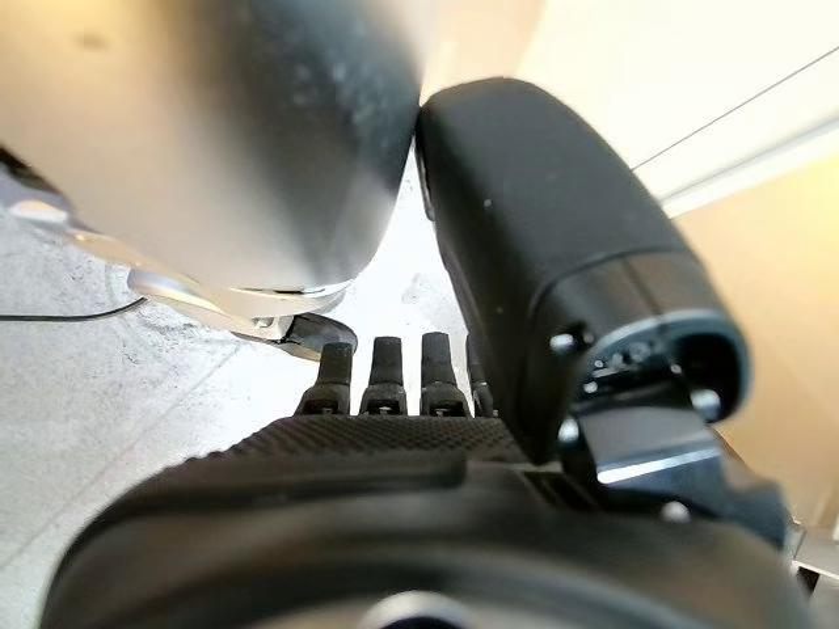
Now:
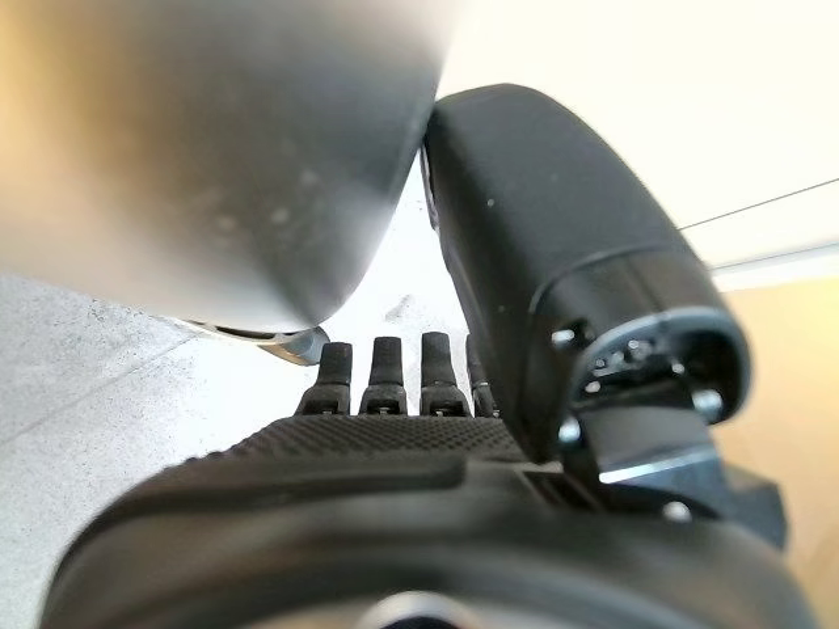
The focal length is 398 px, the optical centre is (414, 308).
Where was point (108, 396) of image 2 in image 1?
[159, 433]
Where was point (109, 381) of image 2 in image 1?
[157, 420]
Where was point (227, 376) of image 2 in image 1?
[265, 390]
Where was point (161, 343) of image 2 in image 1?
[197, 373]
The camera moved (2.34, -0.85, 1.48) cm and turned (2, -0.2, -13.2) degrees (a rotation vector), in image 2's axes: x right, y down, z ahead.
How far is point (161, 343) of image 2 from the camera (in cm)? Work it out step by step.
Same point in image 1: (197, 373)
Lens distortion: small
Corrected for the turn = (197, 373) rotated by (-2, 0.2, 13.2) degrees = (187, 336)
Parallax in x = 187 − 161 = 26 px
Pixels from centre = 187 − 414 = -227 px
Depth = (focal length × move right − pixels from centre × move ahead) ÷ parallax = (398 × 2.34 − (-227) × 1.48) ÷ 26 = (931.32 − (-335.96)) ÷ 26 = 1267.28 ÷ 26 = 48.7 cm
